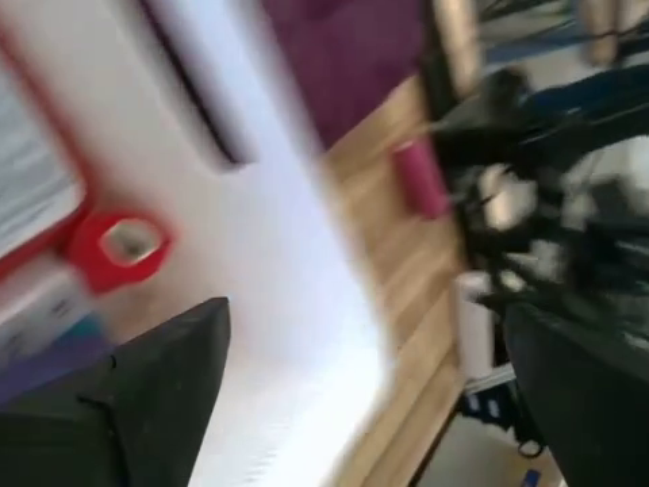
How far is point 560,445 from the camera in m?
0.084

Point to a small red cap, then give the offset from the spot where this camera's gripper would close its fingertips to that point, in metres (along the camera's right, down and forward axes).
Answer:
(116, 246), offset (-0.119, -0.018, 0.116)

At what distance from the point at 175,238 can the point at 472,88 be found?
1.873ft

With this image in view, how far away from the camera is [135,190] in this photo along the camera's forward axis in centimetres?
23.5

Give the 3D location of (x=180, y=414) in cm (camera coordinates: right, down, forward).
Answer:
(-2.6, 3.1, 7.9)

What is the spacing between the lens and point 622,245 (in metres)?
0.333

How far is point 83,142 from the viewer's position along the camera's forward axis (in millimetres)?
224

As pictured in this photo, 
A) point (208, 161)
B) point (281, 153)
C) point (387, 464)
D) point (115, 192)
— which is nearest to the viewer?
point (281, 153)

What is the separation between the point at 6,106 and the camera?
19.8 centimetres

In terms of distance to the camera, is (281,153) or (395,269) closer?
(281,153)

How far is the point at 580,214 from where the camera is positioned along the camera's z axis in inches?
14.24

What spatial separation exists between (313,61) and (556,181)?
0.244 meters

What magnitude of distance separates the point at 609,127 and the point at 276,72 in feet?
1.308

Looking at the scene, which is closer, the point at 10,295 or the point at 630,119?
the point at 10,295

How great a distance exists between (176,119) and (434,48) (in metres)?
0.501

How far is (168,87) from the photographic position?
0.567 feet

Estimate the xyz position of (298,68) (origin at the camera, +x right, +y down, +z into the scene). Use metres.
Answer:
(-0.021, -0.143, 0.360)

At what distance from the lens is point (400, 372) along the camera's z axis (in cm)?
58.6
